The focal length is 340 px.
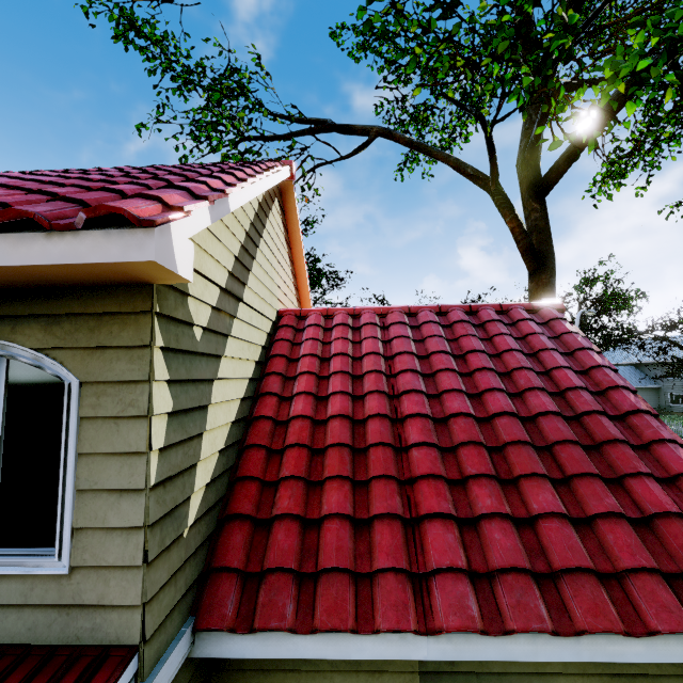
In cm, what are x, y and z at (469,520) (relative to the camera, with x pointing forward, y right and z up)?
(344, 128, -180)

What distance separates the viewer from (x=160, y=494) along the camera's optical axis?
2.52m

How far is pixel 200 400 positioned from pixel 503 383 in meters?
3.99

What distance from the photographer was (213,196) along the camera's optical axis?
292 centimetres

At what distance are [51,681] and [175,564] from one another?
0.82 meters

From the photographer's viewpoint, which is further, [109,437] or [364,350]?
[364,350]

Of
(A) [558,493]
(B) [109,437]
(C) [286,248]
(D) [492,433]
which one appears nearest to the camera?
(B) [109,437]

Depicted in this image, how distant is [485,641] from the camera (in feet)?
9.04

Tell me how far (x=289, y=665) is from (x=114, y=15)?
1816 cm

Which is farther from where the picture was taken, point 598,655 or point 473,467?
point 473,467

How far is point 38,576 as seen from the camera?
2346mm

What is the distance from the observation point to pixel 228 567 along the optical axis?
122 inches

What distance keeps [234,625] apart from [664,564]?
12.4 feet

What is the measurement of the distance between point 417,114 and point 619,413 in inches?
770

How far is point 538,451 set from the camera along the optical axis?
400 centimetres

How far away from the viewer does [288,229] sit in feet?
25.3

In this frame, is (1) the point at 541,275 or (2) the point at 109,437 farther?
(1) the point at 541,275

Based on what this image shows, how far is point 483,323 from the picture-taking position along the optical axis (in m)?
6.02

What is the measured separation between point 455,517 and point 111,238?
147 inches

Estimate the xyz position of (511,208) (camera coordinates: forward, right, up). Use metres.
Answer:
(12.15, 6.06, 4.73)

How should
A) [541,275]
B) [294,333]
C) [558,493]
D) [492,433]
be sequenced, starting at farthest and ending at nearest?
[541,275], [294,333], [492,433], [558,493]

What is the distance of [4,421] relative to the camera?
251 cm

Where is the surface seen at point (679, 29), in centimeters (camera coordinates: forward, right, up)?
(434, 429, 397)
